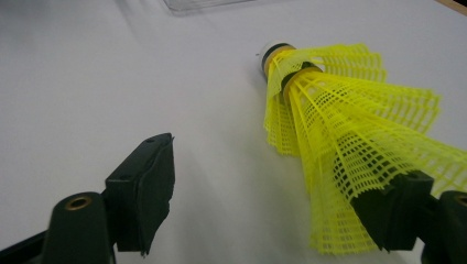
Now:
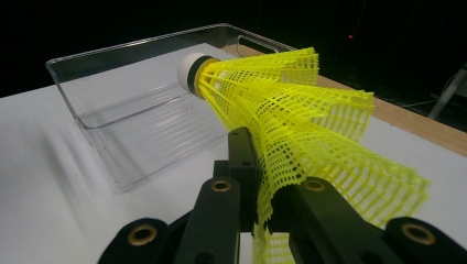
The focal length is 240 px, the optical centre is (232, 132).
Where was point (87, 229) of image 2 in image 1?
[138, 34]
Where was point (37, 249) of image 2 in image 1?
[92, 37]
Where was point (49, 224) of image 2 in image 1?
[103, 23]
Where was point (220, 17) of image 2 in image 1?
out of view
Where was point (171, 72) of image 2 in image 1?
out of view
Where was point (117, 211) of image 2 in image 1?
[168, 28]
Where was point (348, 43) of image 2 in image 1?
out of view
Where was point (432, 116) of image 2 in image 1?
out of view
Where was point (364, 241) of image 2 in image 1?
on the gripper
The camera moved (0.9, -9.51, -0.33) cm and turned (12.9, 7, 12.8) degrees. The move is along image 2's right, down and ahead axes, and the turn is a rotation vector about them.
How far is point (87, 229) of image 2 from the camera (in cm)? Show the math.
Same point in image 1: (138, 34)
Lens distortion: small
Corrected for the turn = (138, 34) rotated by (-12.9, -7, -12.8) degrees = (95, 114)
Parallax in y = 114 − 229 = -115 px
Pixels from centre = 114 − 132 = -18 px
Depth = (focal length × move down − pixels from centre × move ahead) ÷ parallax = (240 × (-9.51) − (-18) × (-0.33)) ÷ (-115) = (-2282.4 − 5.94) ÷ (-115) = -2288.34 ÷ (-115) = 19.9 cm
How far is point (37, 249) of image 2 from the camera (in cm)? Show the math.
Same point in image 1: (92, 37)
Lens distortion: small
Corrected for the turn = (92, 37) rotated by (-12.9, -7, -12.8) degrees = (45, 127)
Parallax in y = 127 − 249 = -122 px
Pixels from centre = 127 − 132 = -5 px
Depth = (focal length × move down − pixels from centre × move ahead) ÷ parallax = (240 × (-9.51) − (-5) × (-0.33)) ÷ (-122) = (-2282.4 − 1.65) ÷ (-122) = -2284.05 ÷ (-122) = 18.7 cm
